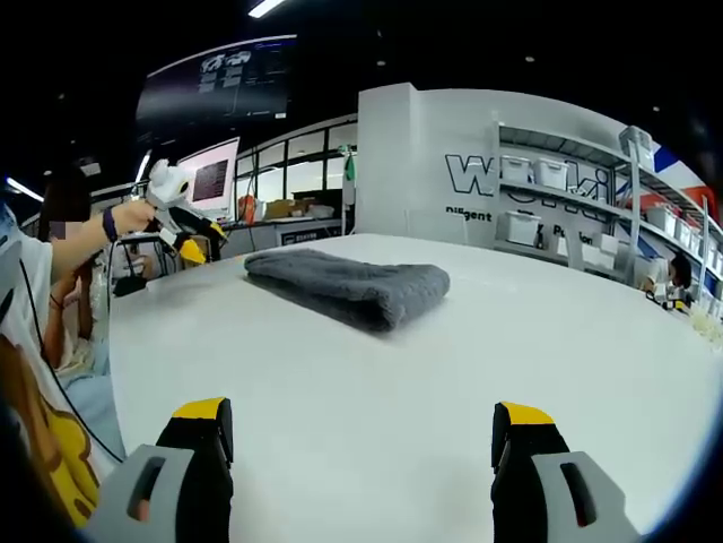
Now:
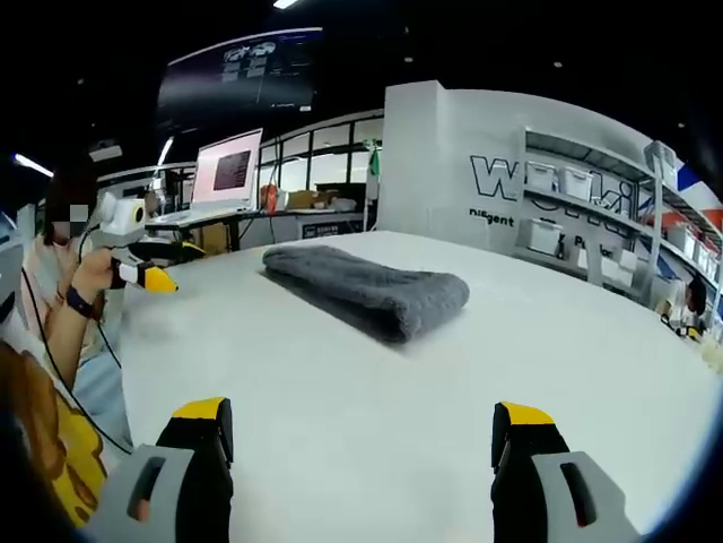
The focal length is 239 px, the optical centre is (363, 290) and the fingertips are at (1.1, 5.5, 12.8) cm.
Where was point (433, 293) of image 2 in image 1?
[414, 282]
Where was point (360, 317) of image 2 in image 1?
[344, 310]
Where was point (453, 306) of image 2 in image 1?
[435, 293]
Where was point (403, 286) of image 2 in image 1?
[385, 279]
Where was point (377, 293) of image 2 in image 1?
[360, 286]
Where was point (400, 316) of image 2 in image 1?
[383, 304]
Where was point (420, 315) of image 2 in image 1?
[403, 303]
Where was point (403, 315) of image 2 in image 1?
[386, 302]
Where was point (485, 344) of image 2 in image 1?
[470, 328]
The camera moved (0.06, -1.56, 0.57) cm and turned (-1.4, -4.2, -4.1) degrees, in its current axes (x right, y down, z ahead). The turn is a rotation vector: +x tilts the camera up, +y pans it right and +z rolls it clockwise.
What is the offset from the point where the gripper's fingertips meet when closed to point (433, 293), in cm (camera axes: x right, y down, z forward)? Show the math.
Same point in image 1: (414, 282)
Lens distortion: small
With the camera's turn undone = (414, 282) rotated by (1.4, 4.2, 4.1) degrees = (433, 280)
Parallax in y = 280 − 293 = -13 px
Pixels from centre = 280 − 290 = -10 px
Depth = (focal length × move down − pixels from centre × move ahead) / parallax = (239 × (-1.56) − (-10) × 0.57) / (-13) = (-372.84 − (-5.7)) / (-13) = -367.14 / (-13) = 28.2 cm
Right of the camera ≈ 8.5 cm
Down from the camera ≈ 0.3 cm
From the fingertips = (right, down, depth) − fingertips = (8.5, 0.3, 28.2) − (1.1, 5.5, 12.8) = (7.4, -5.2, 15.4) cm
Between the fingers? no
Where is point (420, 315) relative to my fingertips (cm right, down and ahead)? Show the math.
Same point in image 1: (403, 303)
Lens distortion: small
With the camera's turn undone = (403, 303) rotated by (1.4, 4.2, 4.1) degrees = (420, 301)
Parallax in y = 301 − 315 = -14 px
Pixels from centre = 301 − 290 = 11 px
Depth = (focal length × move down − pixels from centre × move ahead) / parallax = (239 × (-1.56) − 11 × 0.57) / (-14) = (-372.84 − 6.27) / (-14) = -379.11 / (-14) = 27.1 cm
Right of the camera ≈ 6.6 cm
Down from the camera ≈ 2.9 cm
From the fingertips = (right, down, depth) − fingertips = (6.6, 2.9, 27.1) − (1.1, 5.5, 12.8) = (5.5, -2.6, 14.3) cm
Between the fingers? no
